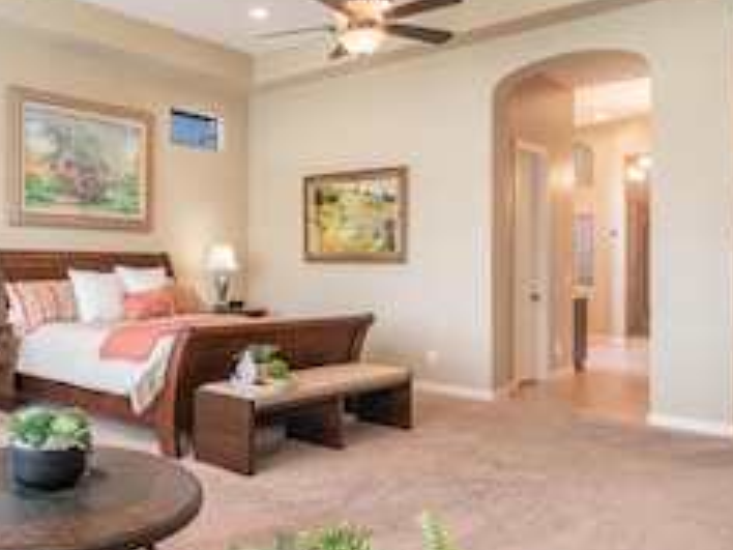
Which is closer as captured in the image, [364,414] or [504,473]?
[504,473]

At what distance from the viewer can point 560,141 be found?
7965mm

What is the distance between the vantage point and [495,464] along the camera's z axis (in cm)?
443

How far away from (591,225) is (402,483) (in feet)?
26.2

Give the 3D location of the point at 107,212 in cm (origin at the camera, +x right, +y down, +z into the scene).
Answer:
(-246, -58, 623)

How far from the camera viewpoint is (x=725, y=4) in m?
5.58

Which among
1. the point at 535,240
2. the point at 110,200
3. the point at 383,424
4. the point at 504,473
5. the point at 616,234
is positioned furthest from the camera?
the point at 616,234

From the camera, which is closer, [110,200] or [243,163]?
[110,200]

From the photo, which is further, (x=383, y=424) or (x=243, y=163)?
(x=243, y=163)

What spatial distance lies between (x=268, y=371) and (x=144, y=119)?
356 centimetres

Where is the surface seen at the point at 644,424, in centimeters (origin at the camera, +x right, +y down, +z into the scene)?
(182, 106, 581)

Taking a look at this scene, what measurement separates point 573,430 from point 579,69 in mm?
3254

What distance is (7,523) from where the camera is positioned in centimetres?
178

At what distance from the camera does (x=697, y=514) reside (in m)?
3.83

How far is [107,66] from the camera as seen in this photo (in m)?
6.16

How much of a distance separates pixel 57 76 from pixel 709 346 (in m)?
5.38

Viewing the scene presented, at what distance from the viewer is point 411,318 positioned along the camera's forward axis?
6894mm

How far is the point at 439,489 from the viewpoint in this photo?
3.88 metres

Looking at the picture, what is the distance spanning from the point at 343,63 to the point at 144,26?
1935 mm

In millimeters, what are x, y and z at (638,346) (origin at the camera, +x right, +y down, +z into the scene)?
(3385, 955, 10995)

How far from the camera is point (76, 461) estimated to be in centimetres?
208

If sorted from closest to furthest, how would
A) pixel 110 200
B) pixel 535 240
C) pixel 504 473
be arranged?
pixel 504 473 → pixel 110 200 → pixel 535 240

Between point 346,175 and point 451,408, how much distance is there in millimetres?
2489
